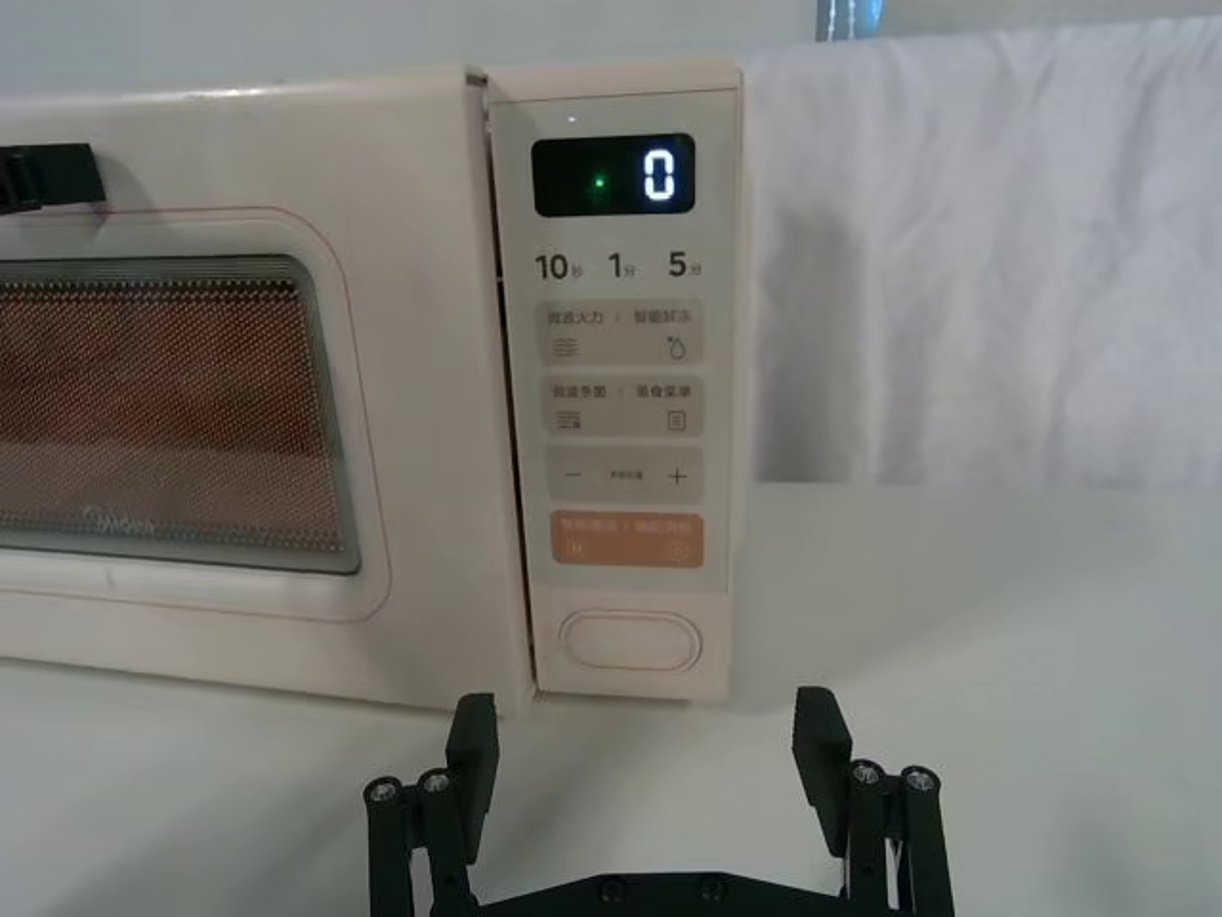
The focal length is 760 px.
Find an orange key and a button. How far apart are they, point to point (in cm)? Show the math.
Orange key: pixel (627, 537), depth ≈ 29.0 cm
Button: pixel (631, 637), depth ≈ 30.6 cm
Offset in the image plane ≈ 4.2 cm
Depth offset = 30.6 - 29.0 = 1.6 cm
Straight-line distance = sqrt(offset in the image plane^2 + depth offset^2) = sqrt(4.2^2 + 1.6^2) = 4.5 cm
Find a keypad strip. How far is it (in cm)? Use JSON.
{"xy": [615, 383], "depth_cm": 26.8}
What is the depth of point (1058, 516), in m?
0.490
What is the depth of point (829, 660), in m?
0.359
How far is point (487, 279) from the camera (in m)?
0.262
